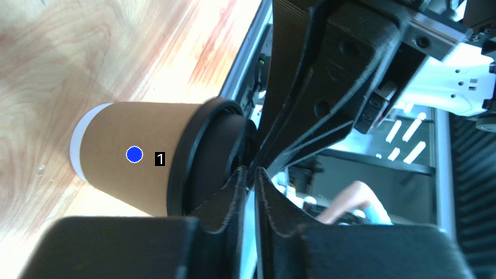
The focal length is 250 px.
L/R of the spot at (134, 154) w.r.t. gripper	Left
